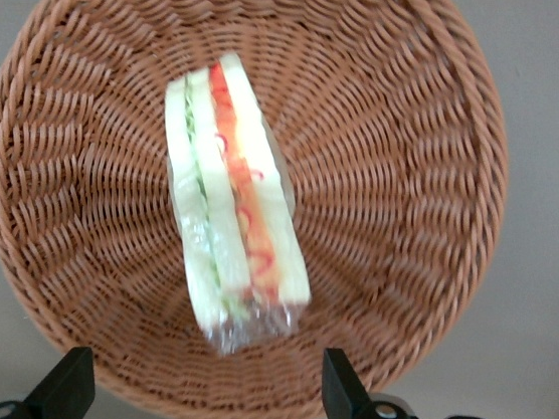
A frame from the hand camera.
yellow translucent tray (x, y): Not found
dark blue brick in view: No
the sandwich at pixel (232, 234) L-R distance from jaws: Right 0.4in
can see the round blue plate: No
